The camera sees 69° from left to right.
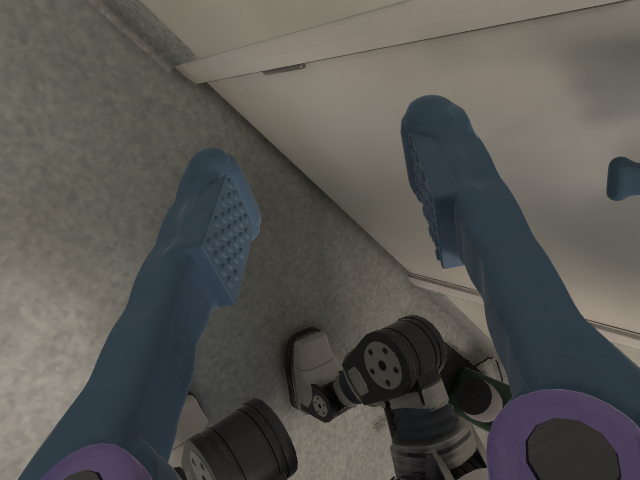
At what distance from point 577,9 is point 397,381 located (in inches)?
24.74

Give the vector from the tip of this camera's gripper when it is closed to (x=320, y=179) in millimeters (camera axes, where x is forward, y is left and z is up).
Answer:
(880, 1, 112)

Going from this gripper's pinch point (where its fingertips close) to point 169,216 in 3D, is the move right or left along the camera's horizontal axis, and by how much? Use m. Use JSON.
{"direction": "left", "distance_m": 0.040}

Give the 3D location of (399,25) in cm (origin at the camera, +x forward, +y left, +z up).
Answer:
(46.5, -7.9, 21.4)

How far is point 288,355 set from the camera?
3.541 ft

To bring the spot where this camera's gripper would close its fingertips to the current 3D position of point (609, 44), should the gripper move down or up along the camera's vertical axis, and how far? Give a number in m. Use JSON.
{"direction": "up", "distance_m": 0.144}

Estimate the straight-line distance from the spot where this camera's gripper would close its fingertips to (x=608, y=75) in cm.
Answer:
40.5

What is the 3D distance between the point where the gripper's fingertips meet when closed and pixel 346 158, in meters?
0.73

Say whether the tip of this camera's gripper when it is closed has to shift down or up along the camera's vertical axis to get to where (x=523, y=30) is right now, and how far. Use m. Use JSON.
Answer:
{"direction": "up", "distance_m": 0.169}

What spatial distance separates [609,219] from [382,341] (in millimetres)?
406

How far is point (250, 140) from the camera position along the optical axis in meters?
0.94

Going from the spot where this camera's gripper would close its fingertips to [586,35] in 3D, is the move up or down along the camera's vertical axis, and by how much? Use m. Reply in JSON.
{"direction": "up", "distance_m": 0.153}

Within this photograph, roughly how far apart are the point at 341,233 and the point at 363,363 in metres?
0.37

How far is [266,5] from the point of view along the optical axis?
539mm

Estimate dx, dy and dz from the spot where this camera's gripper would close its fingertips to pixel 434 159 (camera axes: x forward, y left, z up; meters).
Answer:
(-0.029, -0.024, -0.002)

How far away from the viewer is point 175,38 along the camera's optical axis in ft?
2.35

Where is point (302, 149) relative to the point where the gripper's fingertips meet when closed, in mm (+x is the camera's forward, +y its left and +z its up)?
(778, 36, 158)

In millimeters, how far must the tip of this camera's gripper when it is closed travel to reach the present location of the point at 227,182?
28

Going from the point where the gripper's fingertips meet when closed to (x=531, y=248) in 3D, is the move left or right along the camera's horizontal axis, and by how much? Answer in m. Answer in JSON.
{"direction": "right", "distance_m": 0.035}

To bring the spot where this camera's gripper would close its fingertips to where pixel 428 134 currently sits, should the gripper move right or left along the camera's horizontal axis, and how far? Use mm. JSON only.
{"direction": "right", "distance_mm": 25}
